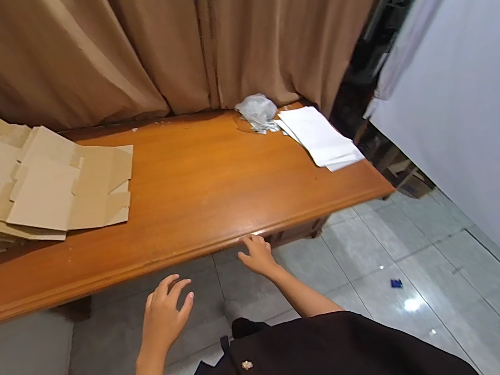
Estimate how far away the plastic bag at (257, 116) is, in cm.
110.0
